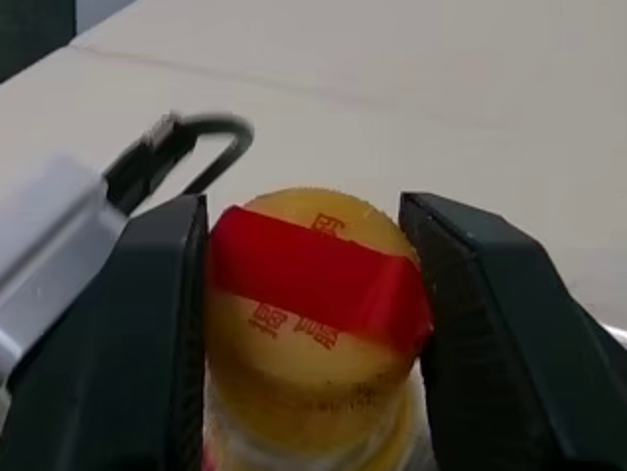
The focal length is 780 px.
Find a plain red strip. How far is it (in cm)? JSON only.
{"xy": [344, 284], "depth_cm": 8.5}
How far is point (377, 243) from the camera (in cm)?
8.9
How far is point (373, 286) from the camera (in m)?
0.09
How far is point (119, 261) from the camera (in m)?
0.08
